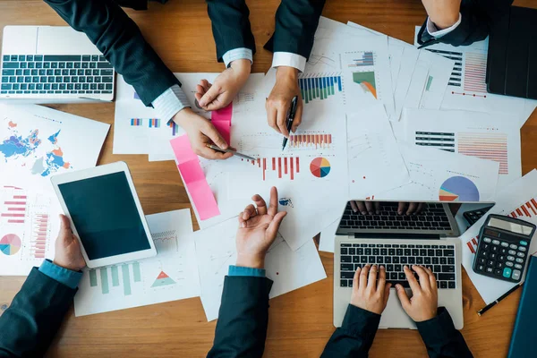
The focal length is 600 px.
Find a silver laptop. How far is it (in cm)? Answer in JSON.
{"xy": [398, 252], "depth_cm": 140.8}
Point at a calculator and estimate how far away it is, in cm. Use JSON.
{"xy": [503, 248], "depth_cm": 140.4}
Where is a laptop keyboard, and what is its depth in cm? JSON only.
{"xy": [398, 260], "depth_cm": 140.9}
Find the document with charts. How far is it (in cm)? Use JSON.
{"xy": [275, 264], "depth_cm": 142.3}
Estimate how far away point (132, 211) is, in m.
1.370
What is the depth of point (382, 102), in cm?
147.1
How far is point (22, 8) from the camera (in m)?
1.468
